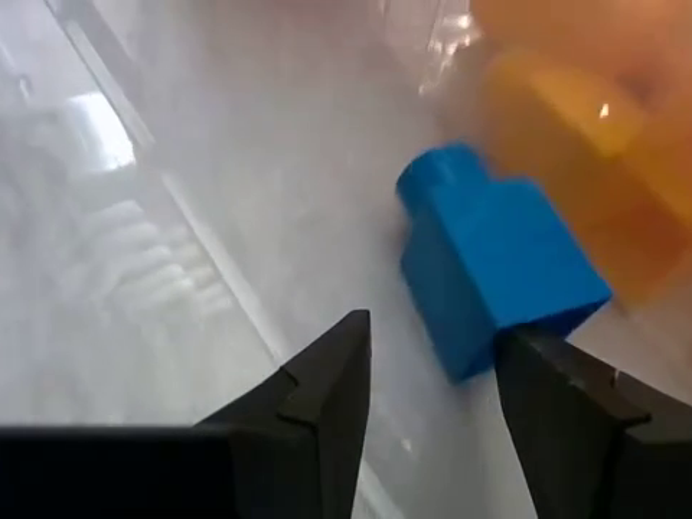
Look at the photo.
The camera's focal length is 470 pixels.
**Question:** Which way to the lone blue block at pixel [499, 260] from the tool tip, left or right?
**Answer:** Hmm, right.

